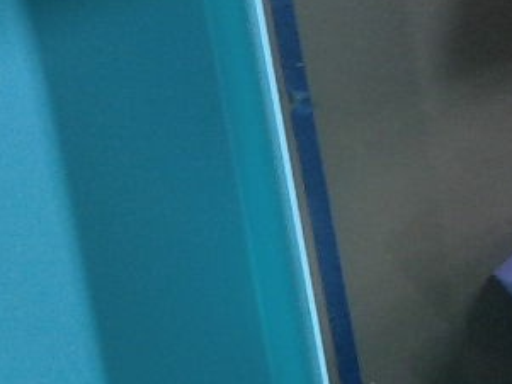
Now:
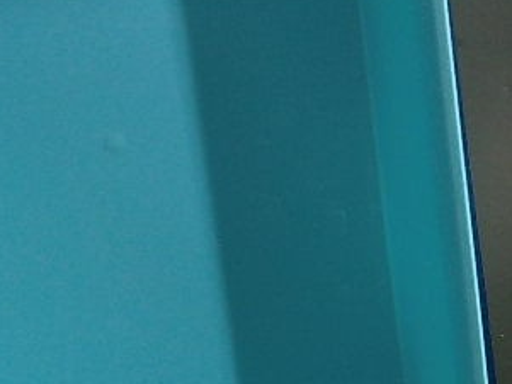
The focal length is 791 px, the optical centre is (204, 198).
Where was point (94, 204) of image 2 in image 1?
out of view
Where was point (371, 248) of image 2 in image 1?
[242, 305]
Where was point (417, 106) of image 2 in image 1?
[261, 174]
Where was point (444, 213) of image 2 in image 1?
[286, 279]
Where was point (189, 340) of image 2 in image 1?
out of view
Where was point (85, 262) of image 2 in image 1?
out of view
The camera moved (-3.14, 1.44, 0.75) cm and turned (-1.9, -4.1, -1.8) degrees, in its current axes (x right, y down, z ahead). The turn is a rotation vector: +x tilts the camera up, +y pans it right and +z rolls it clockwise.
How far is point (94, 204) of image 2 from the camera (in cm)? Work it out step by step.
In image 1: out of view, so can't triangulate
Depth ≈ 34.6 cm
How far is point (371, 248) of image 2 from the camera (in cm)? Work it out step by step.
In image 1: (242, 305)
Lens distortion: small
With the camera's turn undone = (242, 305) rotated by (1.9, 4.1, 1.8) degrees = (296, 281)
Disparity in x = 296 − 371 = -75 px
Pixels from centre = 296 − 204 = 92 px
Depth = (focal length × move right − pixels from centre × move ahead) / disparity = (791 × (-3.14) − 92 × 0.75) / (-75) = (-2483.74 − 69) / (-75) = -2552.74 / (-75) = 34.0 cm
